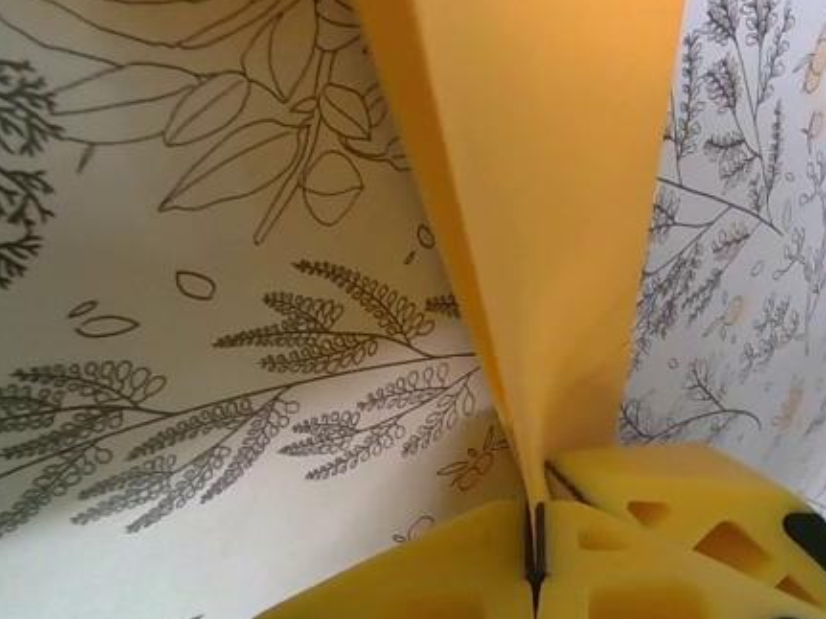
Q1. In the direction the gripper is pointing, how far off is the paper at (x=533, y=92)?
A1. About 0.04 m, forward only.

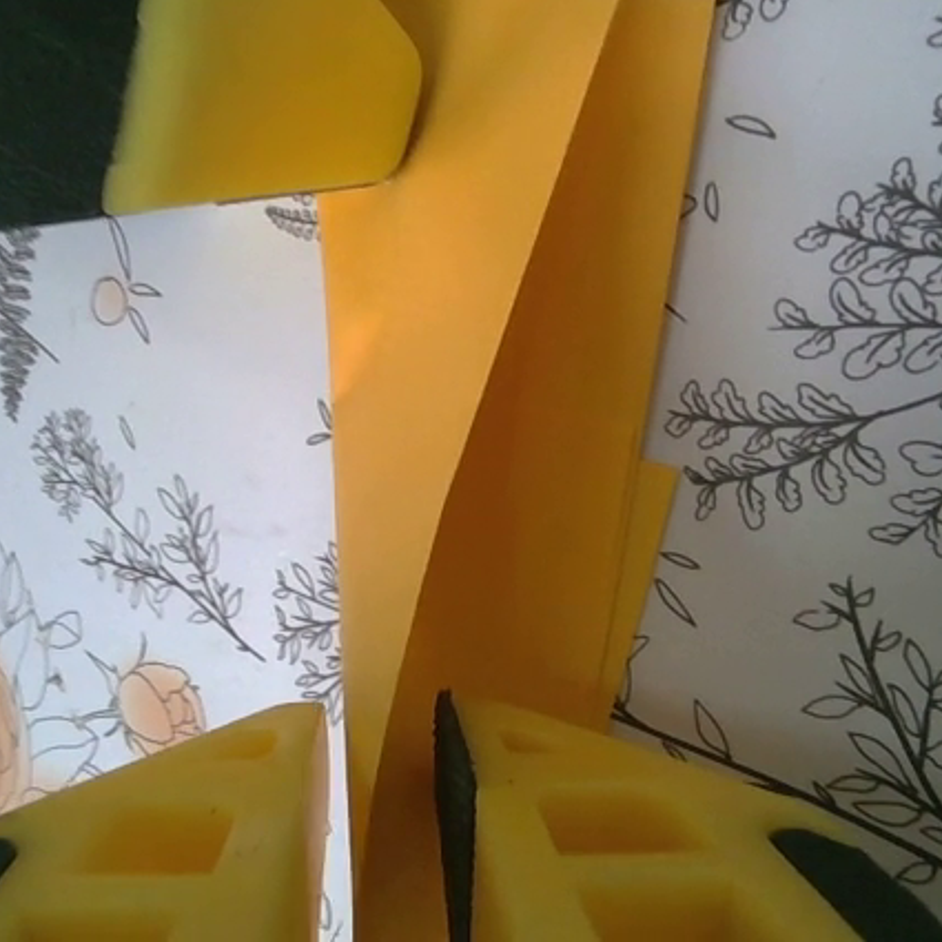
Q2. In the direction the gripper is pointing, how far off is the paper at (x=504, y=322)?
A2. About 0.02 m, forward only.

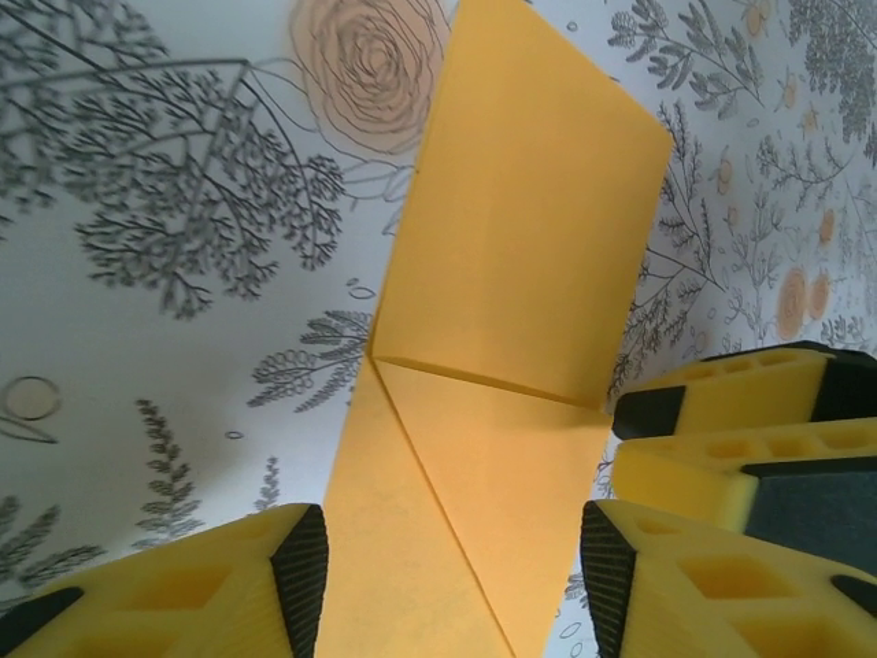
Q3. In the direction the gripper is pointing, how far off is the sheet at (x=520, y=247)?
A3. About 0.07 m, forward only.

